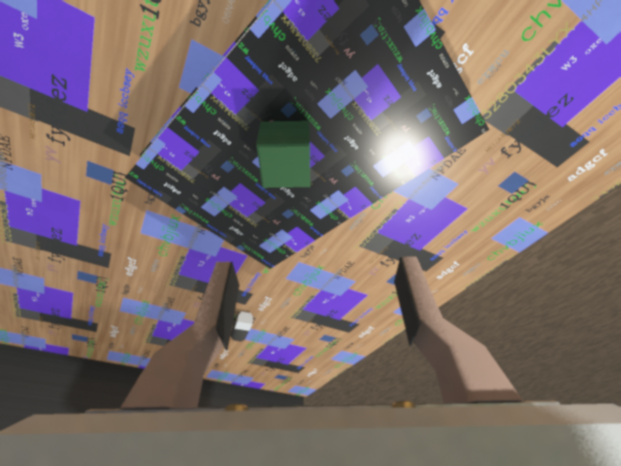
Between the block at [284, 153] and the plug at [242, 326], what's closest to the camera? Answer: Looks like the block.
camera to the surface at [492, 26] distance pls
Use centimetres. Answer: About 19.4 centimetres.
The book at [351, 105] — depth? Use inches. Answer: Around 7.6 inches.
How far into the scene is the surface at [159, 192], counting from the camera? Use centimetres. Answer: That's 23.6 centimetres.
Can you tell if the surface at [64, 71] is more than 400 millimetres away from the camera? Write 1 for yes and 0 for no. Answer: 0
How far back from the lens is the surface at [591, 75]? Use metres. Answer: It's roughly 0.215 metres from the lens.
